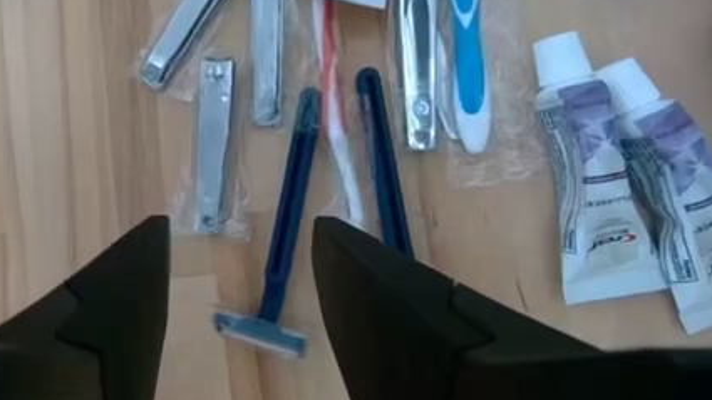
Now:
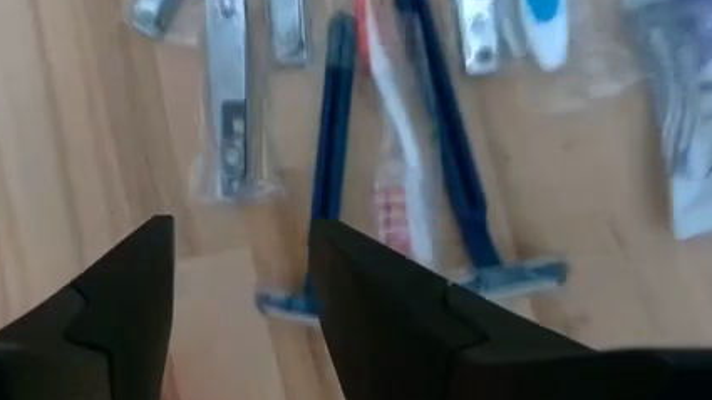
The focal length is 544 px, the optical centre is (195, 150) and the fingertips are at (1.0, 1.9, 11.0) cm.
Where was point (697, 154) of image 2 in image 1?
[581, 234]
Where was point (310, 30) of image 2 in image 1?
[284, 99]
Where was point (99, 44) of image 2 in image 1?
[112, 92]
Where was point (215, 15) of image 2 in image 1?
[207, 79]
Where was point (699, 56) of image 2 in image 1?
[581, 155]
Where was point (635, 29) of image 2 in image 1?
[543, 127]
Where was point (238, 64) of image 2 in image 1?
[223, 120]
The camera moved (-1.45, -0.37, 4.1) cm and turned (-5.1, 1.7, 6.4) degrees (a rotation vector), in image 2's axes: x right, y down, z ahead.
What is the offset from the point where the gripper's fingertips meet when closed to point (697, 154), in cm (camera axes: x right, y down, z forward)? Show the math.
Match in image 1: (581, 234)
Lens distortion: small
With the camera's turn undone = (581, 234) rotated by (5.1, -1.7, -6.4) degrees = (559, 143)
Parallax in x = 559 - 697 = -138 px
Pixels from centre = 559 - 195 = 364 px
Depth = (focal length × move right - pixels from centre × move ahead) / parallax = (544 × (-1.45) - 364 × 4.1) / (-138) = (-788.8 - 1492.4) / (-138) = -2281.2 / (-138) = 16.5 cm
Right of the camera ≈ 15.4 cm
Down from the camera ≈ 0.1 cm
Offset = (right, down, depth) - fingertips = (15.4, 0.1, 16.5) - (1.0, 1.9, 11.0) = (14.4, -1.8, 5.5) cm
If I closed now, would that point be between the fingertips? no
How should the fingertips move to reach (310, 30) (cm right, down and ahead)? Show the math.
Match in image 1: (284, 99)
Lens distortion: small
With the camera's turn undone = (284, 99) rotated by (5.1, -1.7, -6.4) degrees = (260, 41)
Parallax in x = 260 - 310 = -50 px
Pixels from centre = 260 - 195 = 65 px
Depth = (focal length × move right - pixels from centre × move ahead) / parallax = (544 × (-1.45) - 65 × 4.1) / (-50) = (-788.8 - 266.5) / (-50) = -1055.3 / (-50) = 21.1 cm
Right of the camera = (x - centre x) × depth / focal length = (310 - 195) × 21.1 / 544 = 4.5 cm
Down from the camera = (y - centre y) × depth / focal length = (30 - 150) × 21.1 / 544 = -4.7 cm
Offset = (right, down, depth) - fingertips = (4.5, -4.7, 21.1) - (1.0, 1.9, 11.0) = (3.5, -6.6, 10.1) cm
If I closed now, would that point be between the fingertips? no
